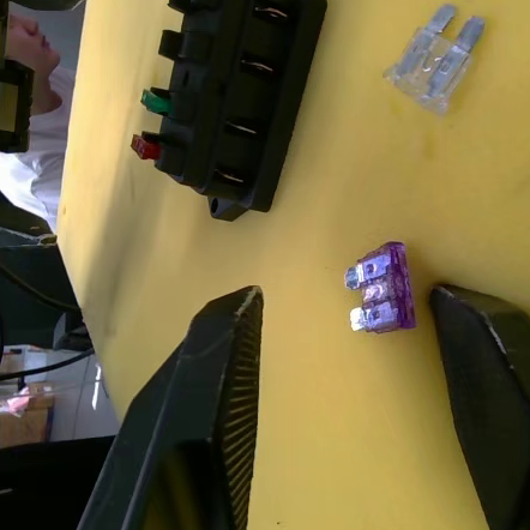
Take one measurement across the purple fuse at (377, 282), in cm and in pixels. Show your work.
True span ~ 1.8 cm
Edges: (373, 250), (384, 331)
Span in the image = sqrt((384 - 373)**2 + (331 - 250)**2) = 82 px
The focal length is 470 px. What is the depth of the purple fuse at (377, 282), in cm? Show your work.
Distance from the camera = focal length * true span / span in the image = 470 * 1.8 / 82 = 10.3 cm
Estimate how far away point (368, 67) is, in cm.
11.8
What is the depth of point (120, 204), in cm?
30.3
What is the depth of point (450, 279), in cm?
9.4
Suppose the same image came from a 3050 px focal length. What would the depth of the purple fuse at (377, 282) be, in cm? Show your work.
Distance from the camera = focal length * true span / span in the image = 3050 * 1.8 / 82 = 67.0 cm
